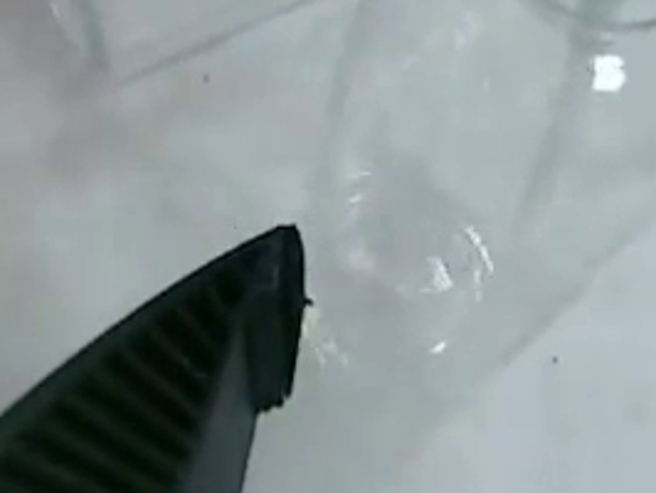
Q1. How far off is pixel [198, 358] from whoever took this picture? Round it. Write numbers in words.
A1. Five inches.

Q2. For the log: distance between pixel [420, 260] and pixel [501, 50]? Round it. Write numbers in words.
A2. Two inches.

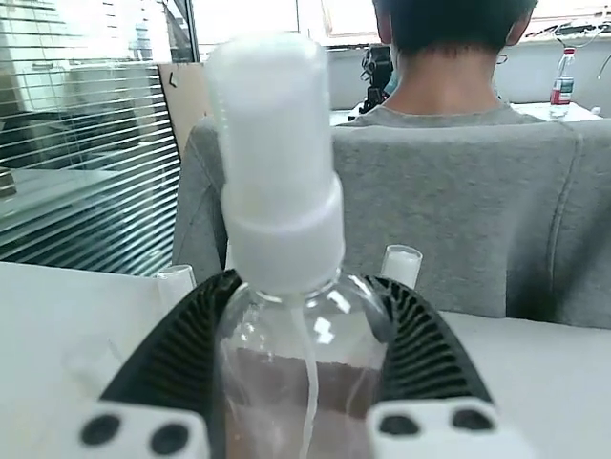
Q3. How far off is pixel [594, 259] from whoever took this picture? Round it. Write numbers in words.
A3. Fifteen inches.

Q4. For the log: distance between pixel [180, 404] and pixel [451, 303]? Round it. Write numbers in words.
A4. Fourteen inches.

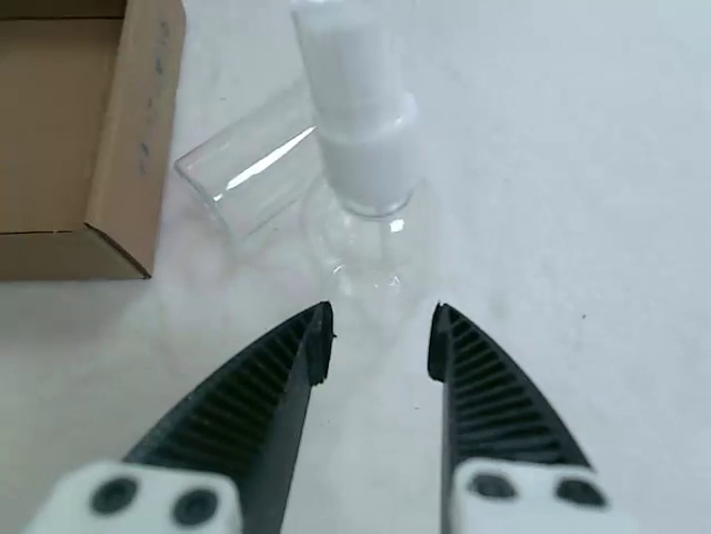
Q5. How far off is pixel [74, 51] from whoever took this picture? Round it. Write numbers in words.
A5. Eleven inches.

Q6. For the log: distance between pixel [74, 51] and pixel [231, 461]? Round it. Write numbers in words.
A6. Eleven inches.

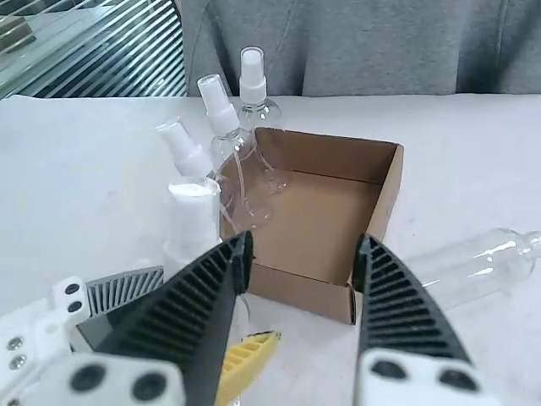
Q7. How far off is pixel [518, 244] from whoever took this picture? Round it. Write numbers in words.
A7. Thirteen inches.

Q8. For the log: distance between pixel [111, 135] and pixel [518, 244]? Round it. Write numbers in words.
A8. Twenty-one inches.

